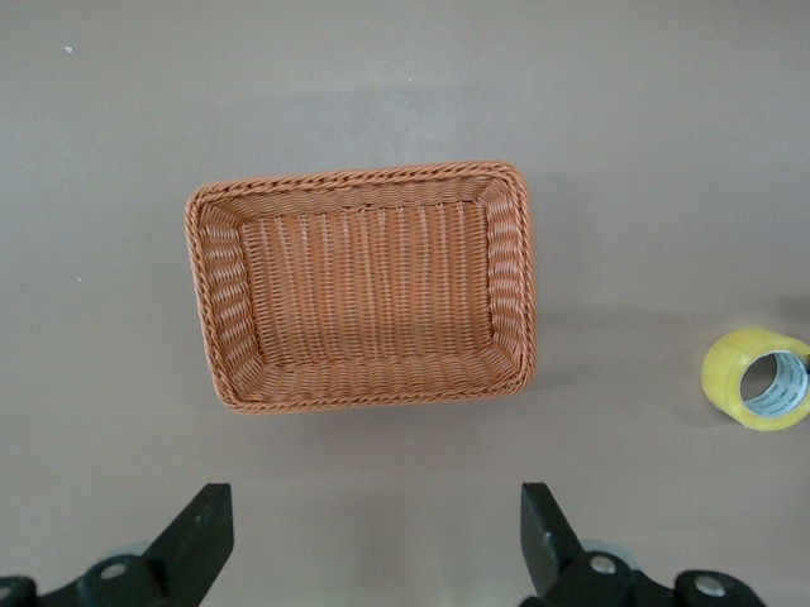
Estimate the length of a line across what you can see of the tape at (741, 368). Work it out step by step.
Real span ~ 11.5 cm
Edges: (755, 328), (755, 429)
Span in pixels = 429 - 328 = 101 px
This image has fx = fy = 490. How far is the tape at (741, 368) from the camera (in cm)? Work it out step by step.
Distance from the camera = focal length * real span / span in pixels = 490 * 11.5 / 101 = 55.8 cm
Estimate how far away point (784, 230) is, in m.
0.547
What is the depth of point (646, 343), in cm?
56.9
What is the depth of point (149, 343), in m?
0.563
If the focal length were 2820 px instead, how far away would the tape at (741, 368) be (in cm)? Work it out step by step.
Distance from the camera = focal length * real span / span in pixels = 2820 * 11.5 / 101 = 321.1 cm
